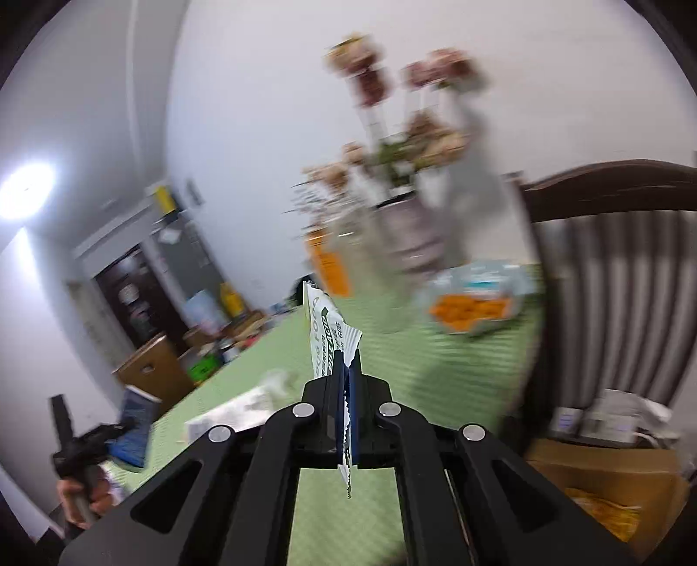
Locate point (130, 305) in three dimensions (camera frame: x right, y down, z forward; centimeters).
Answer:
(-366.0, 28.9, 346.4)

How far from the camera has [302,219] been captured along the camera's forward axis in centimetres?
108.9

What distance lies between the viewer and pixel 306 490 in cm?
29.4

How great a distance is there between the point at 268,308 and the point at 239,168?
1311mm

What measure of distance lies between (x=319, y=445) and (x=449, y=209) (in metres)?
0.629

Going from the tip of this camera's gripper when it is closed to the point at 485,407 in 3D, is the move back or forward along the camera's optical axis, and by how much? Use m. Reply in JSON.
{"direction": "forward", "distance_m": 0.162}

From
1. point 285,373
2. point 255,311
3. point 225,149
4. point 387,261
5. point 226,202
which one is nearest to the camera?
point 387,261

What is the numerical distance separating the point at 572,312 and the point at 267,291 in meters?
1.949

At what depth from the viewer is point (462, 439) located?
62 millimetres

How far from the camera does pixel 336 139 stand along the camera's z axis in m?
0.704

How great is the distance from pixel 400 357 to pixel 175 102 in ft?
7.548

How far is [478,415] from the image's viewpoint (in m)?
0.288

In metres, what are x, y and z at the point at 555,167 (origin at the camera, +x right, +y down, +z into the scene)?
(0.390, -0.227, 0.350)

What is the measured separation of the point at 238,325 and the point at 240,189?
1526 millimetres

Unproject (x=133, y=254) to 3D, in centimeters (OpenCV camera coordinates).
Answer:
(-363.2, -58.4, 348.5)

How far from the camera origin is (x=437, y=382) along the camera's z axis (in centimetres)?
37.6

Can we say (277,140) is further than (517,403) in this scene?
Yes

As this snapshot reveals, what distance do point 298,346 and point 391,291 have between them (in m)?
0.313

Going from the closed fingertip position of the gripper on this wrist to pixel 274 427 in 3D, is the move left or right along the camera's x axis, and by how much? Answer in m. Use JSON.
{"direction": "left", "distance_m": 0.022}

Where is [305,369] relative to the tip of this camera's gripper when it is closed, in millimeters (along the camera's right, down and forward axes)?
(-96, 147, 461)

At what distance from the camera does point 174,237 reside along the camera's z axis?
260.8cm

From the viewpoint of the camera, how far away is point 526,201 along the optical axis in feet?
1.107

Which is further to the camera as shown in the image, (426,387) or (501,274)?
(501,274)

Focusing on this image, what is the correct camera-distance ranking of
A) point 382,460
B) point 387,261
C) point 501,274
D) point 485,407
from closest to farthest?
1. point 382,460
2. point 485,407
3. point 501,274
4. point 387,261

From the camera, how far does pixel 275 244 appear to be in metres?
1.430

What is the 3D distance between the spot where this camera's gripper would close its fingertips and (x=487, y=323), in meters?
0.320
